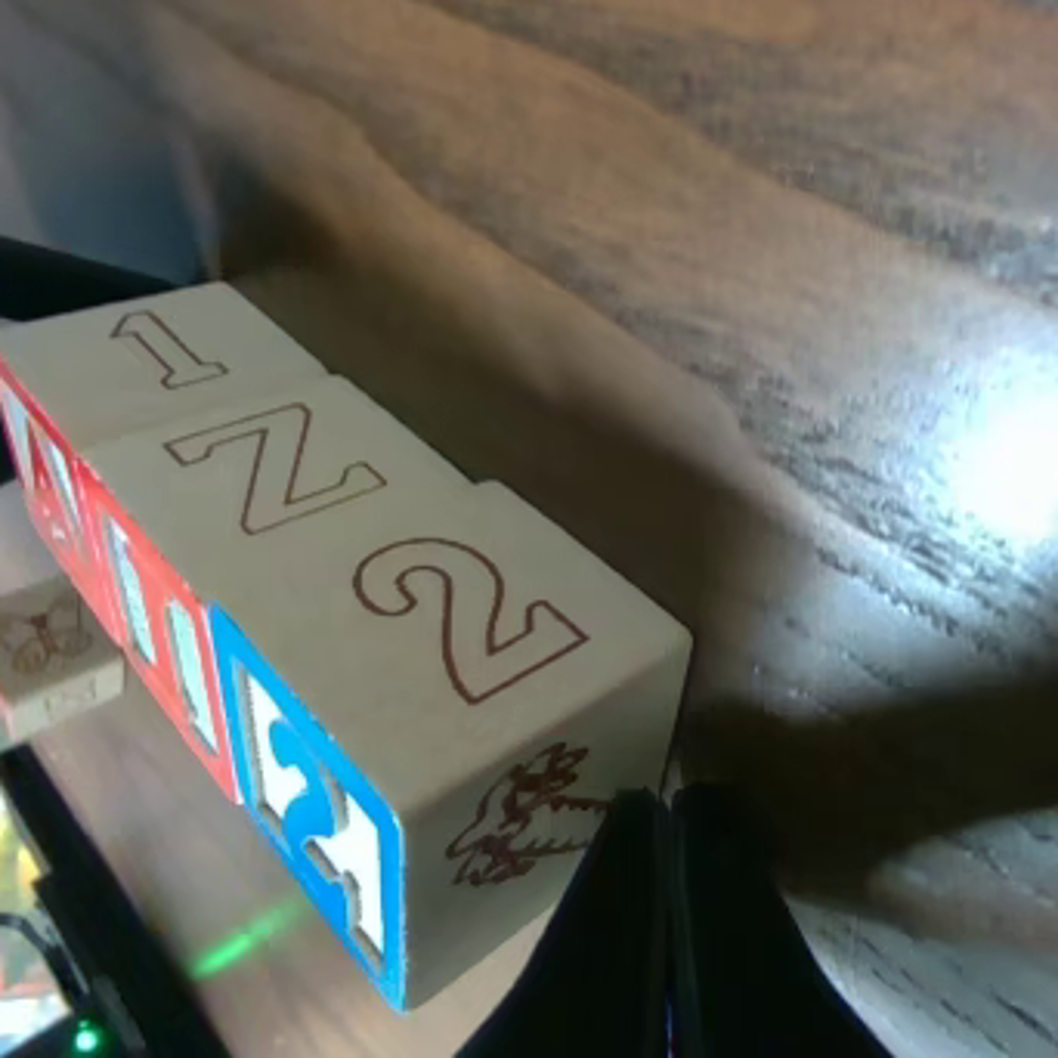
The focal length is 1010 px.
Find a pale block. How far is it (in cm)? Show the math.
Location: (51, 669)
Edges: (16, 592), (71, 713)
Apparent size = √((71 − 16)² + (713 − 592)²) = 133 px
Physical size ≈ 3.6 cm
Distance from the camera = focal length × physical size ÷ apparent size = 1010 × 3.6 ÷ 133 = 27.3 cm
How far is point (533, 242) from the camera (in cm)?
8.4
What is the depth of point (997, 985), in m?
0.075
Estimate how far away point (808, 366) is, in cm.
6.8
